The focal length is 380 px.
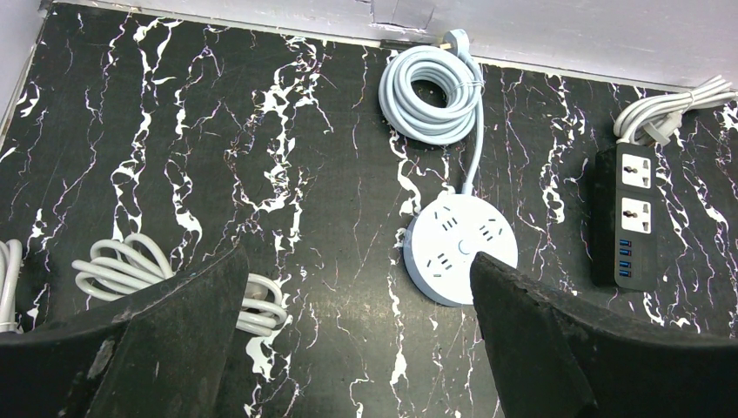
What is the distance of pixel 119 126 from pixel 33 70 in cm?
10.7

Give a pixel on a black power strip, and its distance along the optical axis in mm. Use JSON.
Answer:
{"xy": [634, 213], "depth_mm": 391}

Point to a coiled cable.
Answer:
[432,83]

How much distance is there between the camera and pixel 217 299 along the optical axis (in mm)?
119

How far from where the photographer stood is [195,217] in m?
0.358

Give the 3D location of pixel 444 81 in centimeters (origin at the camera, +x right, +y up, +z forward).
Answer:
(9.3, 14.8, 42.4)

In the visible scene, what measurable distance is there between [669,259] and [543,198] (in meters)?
0.164

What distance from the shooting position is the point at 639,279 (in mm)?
378

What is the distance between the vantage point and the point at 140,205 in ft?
1.156

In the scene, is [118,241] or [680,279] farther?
[680,279]

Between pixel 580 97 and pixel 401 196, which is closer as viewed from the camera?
pixel 401 196

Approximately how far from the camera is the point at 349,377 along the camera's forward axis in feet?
1.109

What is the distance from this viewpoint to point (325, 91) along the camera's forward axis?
421mm

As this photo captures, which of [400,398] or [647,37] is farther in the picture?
[647,37]

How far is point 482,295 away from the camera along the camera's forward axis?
0.443ft

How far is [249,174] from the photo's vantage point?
0.379 m

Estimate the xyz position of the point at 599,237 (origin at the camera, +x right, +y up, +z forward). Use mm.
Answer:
(257, -27, 405)

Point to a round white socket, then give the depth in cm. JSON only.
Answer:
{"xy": [461, 248], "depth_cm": 36.0}

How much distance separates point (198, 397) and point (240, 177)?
293 mm

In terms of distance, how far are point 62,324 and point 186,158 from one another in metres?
0.329
